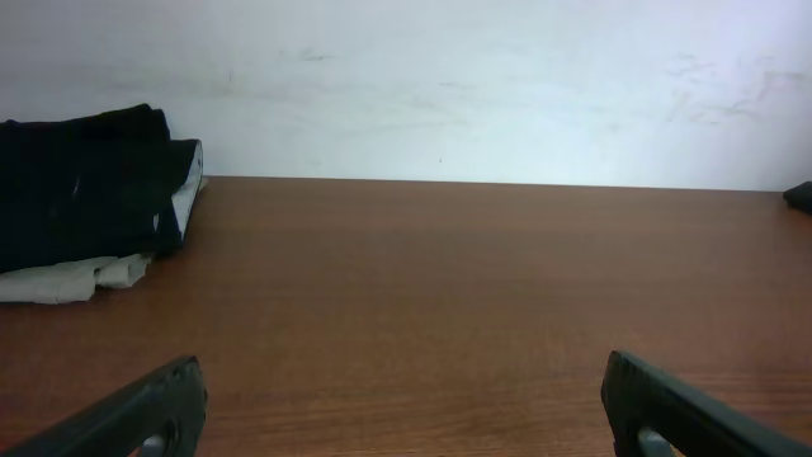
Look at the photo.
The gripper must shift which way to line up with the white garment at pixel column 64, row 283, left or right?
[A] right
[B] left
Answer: [B]
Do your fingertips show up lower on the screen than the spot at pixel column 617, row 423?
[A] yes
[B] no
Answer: [B]
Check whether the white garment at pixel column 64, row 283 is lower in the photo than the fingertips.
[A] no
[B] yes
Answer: [A]
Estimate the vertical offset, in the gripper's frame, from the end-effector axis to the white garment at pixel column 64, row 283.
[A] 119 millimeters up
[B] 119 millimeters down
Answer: [B]
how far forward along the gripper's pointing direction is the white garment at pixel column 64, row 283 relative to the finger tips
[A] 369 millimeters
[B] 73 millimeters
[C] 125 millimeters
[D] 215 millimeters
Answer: [D]
